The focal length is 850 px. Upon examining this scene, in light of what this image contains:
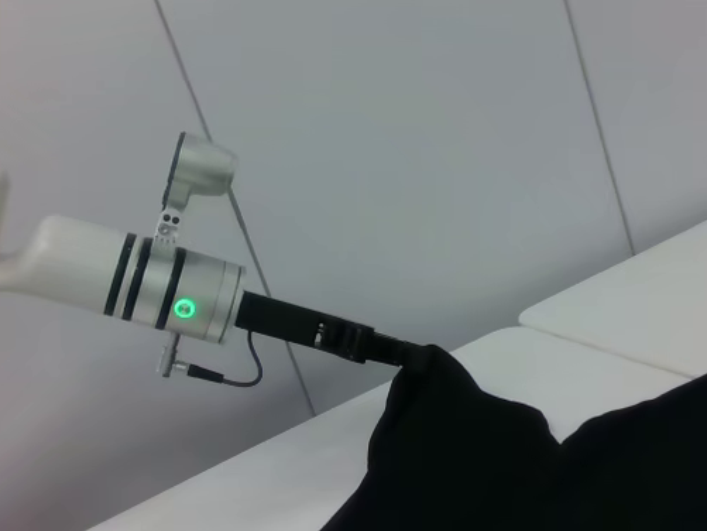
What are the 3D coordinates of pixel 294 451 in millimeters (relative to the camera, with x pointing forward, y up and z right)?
(743, -160, -51)

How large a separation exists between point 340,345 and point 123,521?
0.281 meters

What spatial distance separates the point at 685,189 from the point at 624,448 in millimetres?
502

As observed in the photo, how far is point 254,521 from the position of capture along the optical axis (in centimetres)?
64.7

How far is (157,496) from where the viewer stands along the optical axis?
29.51 inches

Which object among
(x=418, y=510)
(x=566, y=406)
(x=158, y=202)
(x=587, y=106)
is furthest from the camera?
(x=587, y=106)

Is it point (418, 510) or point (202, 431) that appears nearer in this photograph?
point (418, 510)

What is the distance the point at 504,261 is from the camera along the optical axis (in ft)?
2.991

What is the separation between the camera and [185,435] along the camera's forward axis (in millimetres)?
832

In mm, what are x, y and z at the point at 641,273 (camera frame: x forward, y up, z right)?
(869, -8, 289)

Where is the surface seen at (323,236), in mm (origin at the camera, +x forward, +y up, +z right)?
(841, 29, -29)

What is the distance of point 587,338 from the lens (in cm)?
76.3

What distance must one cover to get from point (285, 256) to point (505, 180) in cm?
24.7

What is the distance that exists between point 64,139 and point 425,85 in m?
0.346

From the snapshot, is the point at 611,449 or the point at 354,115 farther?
the point at 354,115

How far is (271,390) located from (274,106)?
0.279 m

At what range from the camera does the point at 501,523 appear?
520 millimetres

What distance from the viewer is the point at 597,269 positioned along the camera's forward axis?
95.0 cm

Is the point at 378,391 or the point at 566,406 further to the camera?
the point at 378,391

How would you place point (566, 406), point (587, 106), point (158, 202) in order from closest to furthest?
point (566, 406), point (158, 202), point (587, 106)

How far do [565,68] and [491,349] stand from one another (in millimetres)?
308

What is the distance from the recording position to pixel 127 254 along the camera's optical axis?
52.9 cm

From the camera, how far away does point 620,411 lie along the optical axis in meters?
0.610
